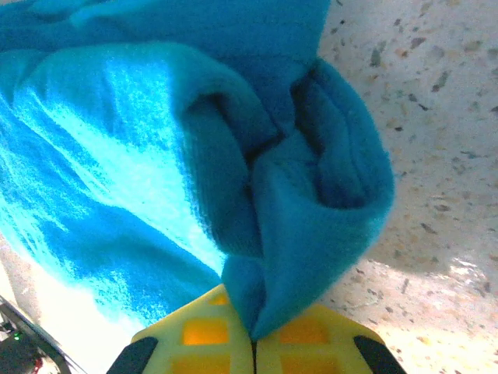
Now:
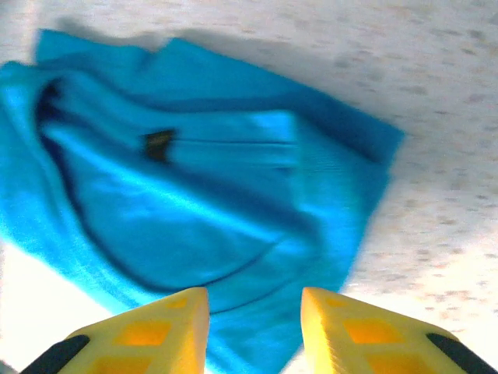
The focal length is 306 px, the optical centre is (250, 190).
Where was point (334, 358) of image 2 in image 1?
on the gripper
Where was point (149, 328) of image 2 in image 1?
on the gripper
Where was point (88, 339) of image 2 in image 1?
on the gripper
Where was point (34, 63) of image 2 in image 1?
out of view
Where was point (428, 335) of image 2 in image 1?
on the gripper
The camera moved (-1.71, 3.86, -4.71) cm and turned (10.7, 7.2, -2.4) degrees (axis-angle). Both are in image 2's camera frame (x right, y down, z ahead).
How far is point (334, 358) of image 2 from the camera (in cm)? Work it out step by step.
Match in image 1: it moves with the camera, so can't triangulate
Estimated depth ≈ 6.0 cm
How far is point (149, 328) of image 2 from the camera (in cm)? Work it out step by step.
Match in image 1: it moves with the camera, so can't triangulate
Estimated depth ≈ 7.1 cm
